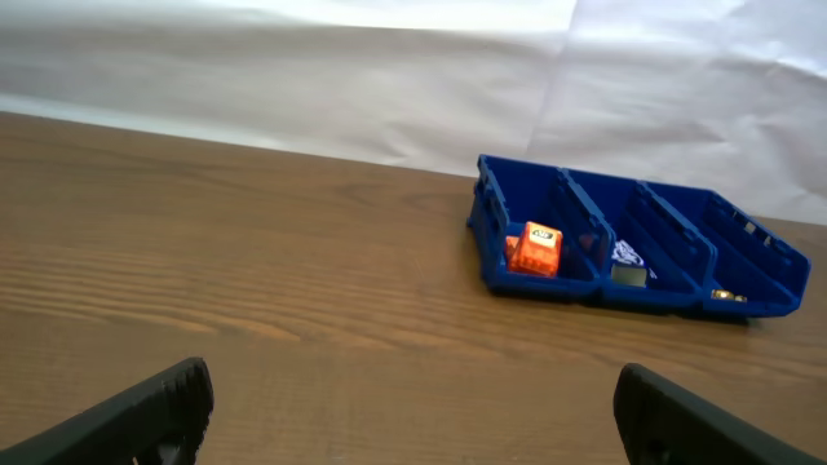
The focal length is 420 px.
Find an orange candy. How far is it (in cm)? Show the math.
Position in the image: (535, 258)
Edges: (517, 246), (559, 253)
Size in pixels = √((559 − 517)² + (253 − 246)²) = 43 px
Physical size ≈ 4.0 cm
Depth = focal length × physical size / size in pixels = 420 × 4.0 / 43 = 39.1 cm
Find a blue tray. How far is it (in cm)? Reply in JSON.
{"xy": [707, 251], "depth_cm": 38.1}
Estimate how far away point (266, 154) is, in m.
0.584
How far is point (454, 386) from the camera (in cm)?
30.1
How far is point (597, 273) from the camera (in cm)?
37.5
